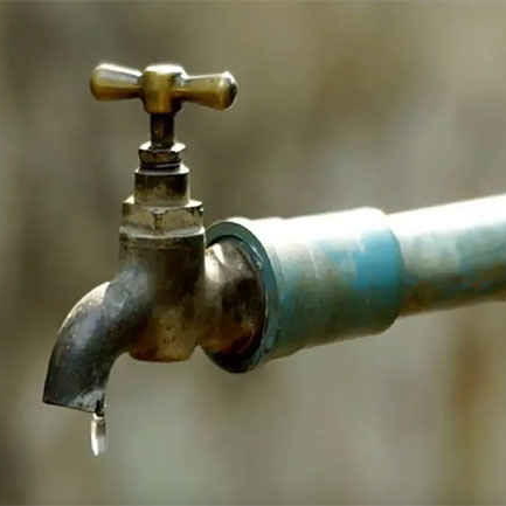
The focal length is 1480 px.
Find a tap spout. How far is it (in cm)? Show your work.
Position in the image: (95, 341)
Edges: (60, 404), (136, 269)
Size in pixels = √((136 − 60)² + (404 − 269)²) = 155 px
True size ≈ 5.4 cm
Depth = focal length × true size ÷ size in pixels = 1480 × 5.4 ÷ 155 = 51.6 cm
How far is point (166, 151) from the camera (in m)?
0.529
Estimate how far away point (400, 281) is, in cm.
58.3
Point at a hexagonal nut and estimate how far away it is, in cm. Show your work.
Position in the image: (163, 216)
Edges: (123, 215), (201, 219)
Size in pixels = √((201 − 123)² + (219 − 215)²) = 78 px
True size ≈ 2.8 cm
Depth = focal length × true size ÷ size in pixels = 1480 × 2.8 ÷ 78 = 53.1 cm
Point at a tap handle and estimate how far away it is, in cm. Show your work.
Position in the image: (163, 87)
Edges: (90, 82), (236, 92)
Size in pixels = √((236 − 90)² + (92 − 82)²) = 146 px
True size ≈ 5.2 cm
Depth = focal length × true size ÷ size in pixels = 1480 × 5.2 ÷ 146 = 52.7 cm
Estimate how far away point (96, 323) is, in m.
0.515
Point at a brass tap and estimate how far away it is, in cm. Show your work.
Position in the image: (158, 255)
Edges: (102, 409), (186, 73)
Size in pixels = √((186 − 102)² + (409 − 73)²) = 346 px
True size ≈ 12.4 cm
Depth = focal length × true size ÷ size in pixels = 1480 × 12.4 ÷ 346 = 53.0 cm
